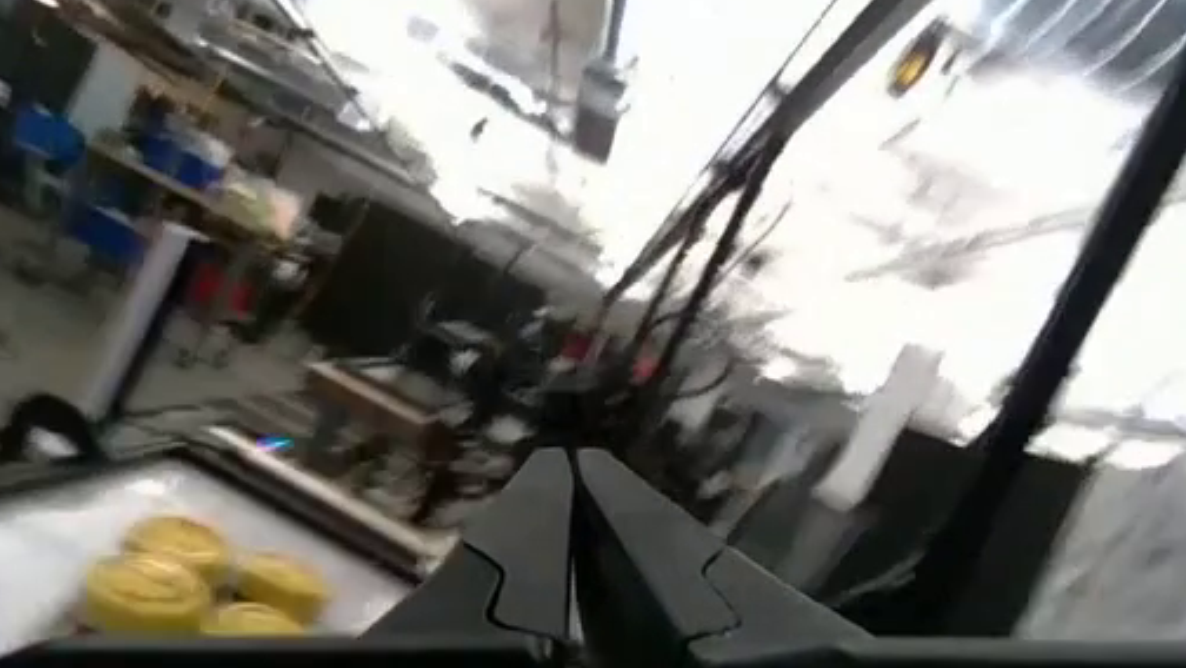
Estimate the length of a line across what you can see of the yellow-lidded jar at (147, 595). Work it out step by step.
Real span: about 4.8 cm
Edge pixels: (83, 595), (210, 595)
Span in pixels = 210 - 83 = 127 px
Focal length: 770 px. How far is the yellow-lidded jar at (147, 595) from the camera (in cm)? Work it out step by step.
Distance = focal length * real span / span in pixels = 770 * 4.8 / 127 = 29.1 cm
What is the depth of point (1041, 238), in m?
3.797
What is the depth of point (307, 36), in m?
4.835
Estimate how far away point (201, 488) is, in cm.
74.4
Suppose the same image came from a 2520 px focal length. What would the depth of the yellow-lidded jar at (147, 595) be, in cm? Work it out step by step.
Distance = focal length * real span / span in pixels = 2520 * 4.8 / 127 = 95.2 cm
